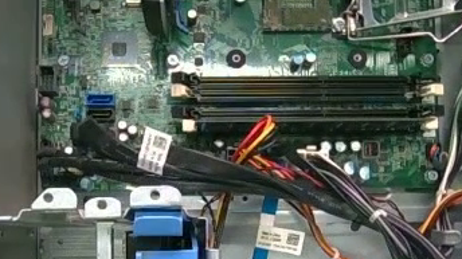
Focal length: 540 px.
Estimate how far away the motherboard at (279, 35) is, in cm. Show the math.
True size ≈ 23.5 cm
Edge pixels: (40, 35), (433, 35)
Size in the image = 433 - 40 = 393 px
Distance from the camera = focal length × true size / size in the image = 540 × 23.5 / 393 = 32.3 cm
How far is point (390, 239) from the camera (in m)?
0.256
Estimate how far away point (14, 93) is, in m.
0.261
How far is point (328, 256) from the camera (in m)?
0.339
